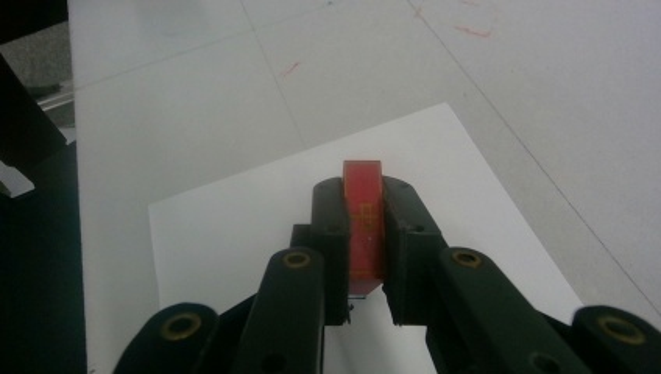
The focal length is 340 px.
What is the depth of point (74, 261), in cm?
15.1
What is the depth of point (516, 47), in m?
0.180
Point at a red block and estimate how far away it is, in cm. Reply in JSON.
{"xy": [364, 223], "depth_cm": 9.3}
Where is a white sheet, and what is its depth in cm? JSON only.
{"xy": [234, 226], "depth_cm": 14.6}
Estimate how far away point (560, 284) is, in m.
0.126
